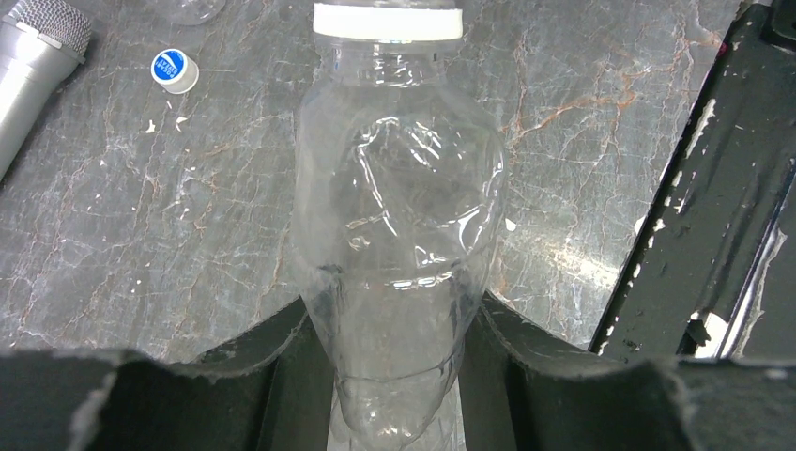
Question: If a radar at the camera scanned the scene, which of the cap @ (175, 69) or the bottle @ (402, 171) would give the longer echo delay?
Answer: the cap

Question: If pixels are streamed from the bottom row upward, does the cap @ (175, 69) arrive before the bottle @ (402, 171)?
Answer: no

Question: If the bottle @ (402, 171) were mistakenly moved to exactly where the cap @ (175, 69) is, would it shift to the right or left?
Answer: left

